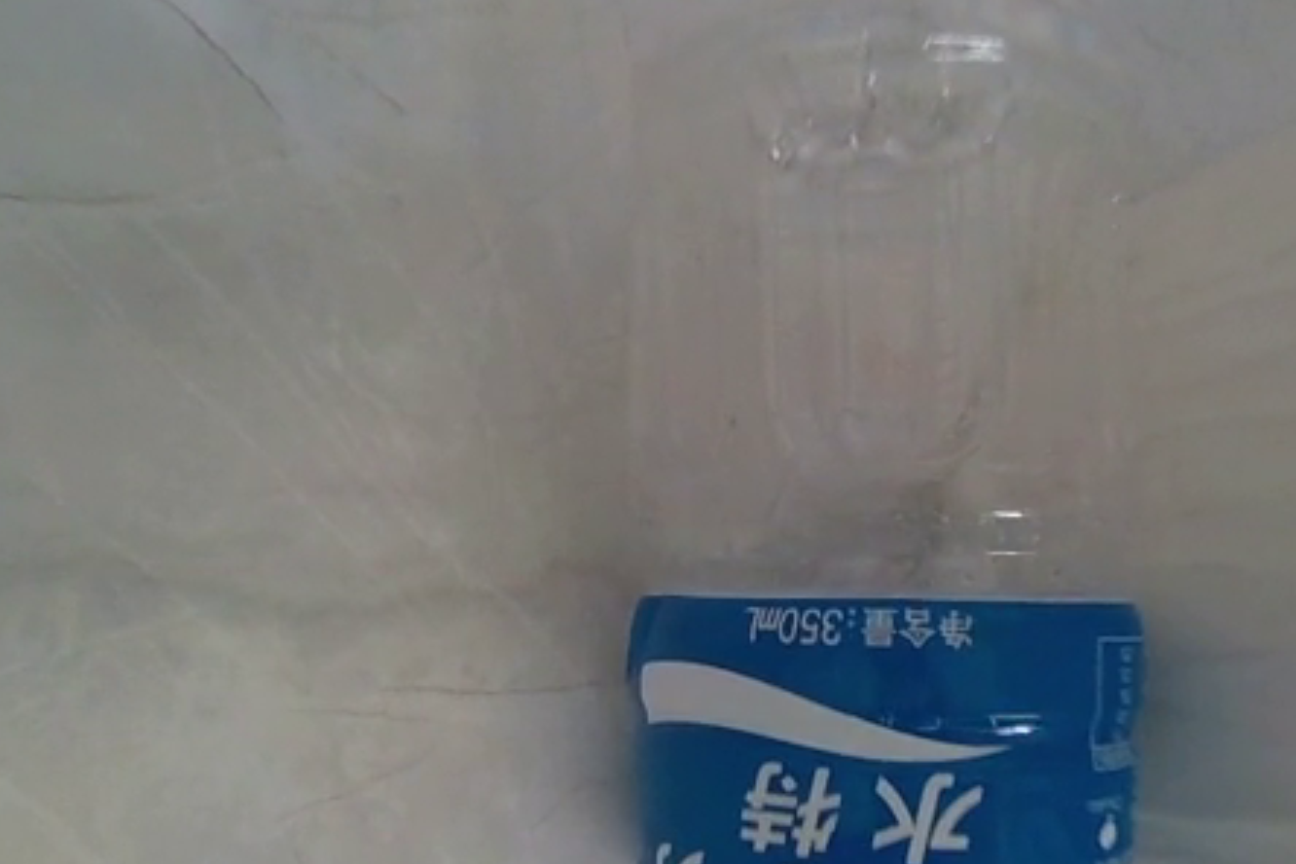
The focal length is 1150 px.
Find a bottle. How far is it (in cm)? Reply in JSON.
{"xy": [885, 684], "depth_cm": 13.1}
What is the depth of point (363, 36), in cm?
16.1
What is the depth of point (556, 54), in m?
0.176
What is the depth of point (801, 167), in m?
0.198
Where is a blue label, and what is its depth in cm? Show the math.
Position in the image: (885, 783)
Endpoints: (644, 806), (1132, 812)
Size in the image = √((1132 - 644)² + (812 - 806)²) = 488 px
Actual size ≈ 6.0 cm
Depth = focal length · actual size / size in the image = 1150 · 6.0 / 488 = 14.1 cm
